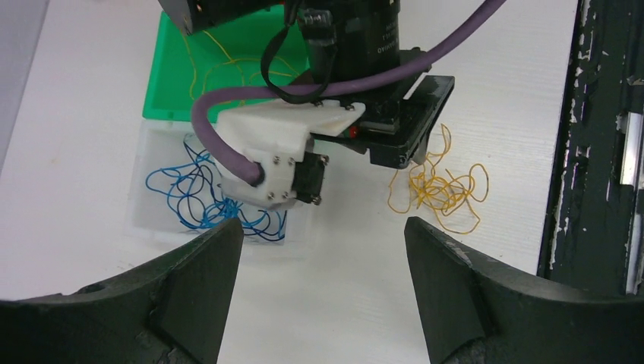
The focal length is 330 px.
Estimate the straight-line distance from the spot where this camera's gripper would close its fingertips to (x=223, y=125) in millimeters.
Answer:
69

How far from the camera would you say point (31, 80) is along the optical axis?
0.482m

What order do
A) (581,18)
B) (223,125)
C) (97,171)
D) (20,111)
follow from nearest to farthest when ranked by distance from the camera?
(223,125) → (581,18) → (97,171) → (20,111)

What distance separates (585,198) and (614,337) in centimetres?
33.4

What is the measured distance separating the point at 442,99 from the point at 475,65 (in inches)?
6.65

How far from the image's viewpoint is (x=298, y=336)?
353 millimetres

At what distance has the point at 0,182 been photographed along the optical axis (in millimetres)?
471

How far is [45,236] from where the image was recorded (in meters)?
0.443

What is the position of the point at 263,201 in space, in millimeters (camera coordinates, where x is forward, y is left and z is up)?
(151, 29, -8)

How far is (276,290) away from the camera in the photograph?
1.194 feet

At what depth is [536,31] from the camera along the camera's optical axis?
0.338 meters

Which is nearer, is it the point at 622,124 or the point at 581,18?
the point at 622,124

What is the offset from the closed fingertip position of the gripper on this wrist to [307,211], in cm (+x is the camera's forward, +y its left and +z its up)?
(18.7, 1.8, -1.0)

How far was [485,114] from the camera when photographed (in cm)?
33.9

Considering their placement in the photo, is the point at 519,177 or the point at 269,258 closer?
the point at 519,177

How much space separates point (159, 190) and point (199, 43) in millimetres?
178

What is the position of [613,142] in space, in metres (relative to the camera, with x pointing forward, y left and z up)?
(0.310, -0.273, 0.039)

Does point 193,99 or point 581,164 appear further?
point 193,99

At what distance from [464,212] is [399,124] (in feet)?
0.611

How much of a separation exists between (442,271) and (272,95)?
0.471 ft

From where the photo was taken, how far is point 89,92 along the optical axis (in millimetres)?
456

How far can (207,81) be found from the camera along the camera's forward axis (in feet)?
1.350

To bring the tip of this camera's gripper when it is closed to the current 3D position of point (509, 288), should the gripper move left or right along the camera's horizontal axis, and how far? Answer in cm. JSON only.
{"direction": "right", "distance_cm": 4.1}

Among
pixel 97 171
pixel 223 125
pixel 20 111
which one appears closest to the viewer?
pixel 223 125

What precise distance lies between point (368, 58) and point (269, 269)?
267 mm

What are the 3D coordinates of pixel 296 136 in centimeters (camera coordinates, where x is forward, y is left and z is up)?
(14.9, 1.4, 2.1)

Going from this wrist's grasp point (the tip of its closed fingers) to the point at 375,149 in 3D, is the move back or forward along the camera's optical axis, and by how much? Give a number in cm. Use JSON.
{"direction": "forward", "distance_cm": 3.3}
